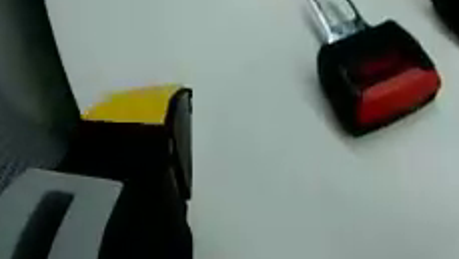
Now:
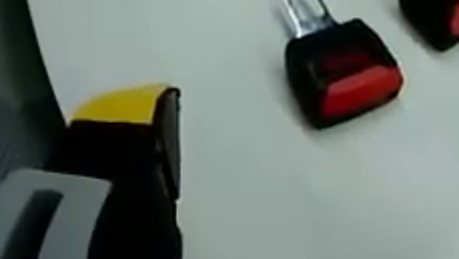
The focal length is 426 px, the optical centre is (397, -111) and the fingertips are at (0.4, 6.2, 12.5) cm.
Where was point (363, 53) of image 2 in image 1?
[398, 55]
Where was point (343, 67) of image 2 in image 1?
[378, 71]
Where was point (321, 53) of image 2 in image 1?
[355, 58]
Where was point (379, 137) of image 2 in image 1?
[415, 142]
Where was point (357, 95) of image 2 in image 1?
[393, 100]
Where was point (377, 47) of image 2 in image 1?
[413, 48]
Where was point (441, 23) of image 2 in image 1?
out of view
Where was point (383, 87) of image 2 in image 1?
[420, 90]
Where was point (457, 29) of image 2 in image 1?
out of view
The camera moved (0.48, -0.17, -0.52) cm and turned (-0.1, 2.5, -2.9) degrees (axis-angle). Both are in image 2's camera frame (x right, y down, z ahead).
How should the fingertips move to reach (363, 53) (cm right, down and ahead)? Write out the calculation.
Same point in image 1: (398, 55)
Lens distortion: too large to triangulate
Depth by eye ≈ 21.0 cm
Right of the camera ≈ -1.8 cm
Down from the camera ≈ 8.5 cm
Offset = (right, down, depth) − fingertips = (-1.8, 8.5, 21.0) − (0.4, 6.2, 12.5) = (-2.2, 2.3, 8.5) cm
Would closing now pinch that exact spot? no
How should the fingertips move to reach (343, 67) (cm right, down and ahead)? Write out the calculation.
Same point in image 1: (378, 71)
Lens distortion: too large to triangulate
Depth by eye ≈ 20.1 cm
Right of the camera ≈ -2.7 cm
Down from the camera ≈ 8.9 cm
Offset = (right, down, depth) − fingertips = (-2.7, 8.9, 20.1) − (0.4, 6.2, 12.5) = (-3.1, 2.7, 7.6) cm
Would closing now pinch that exact spot? no
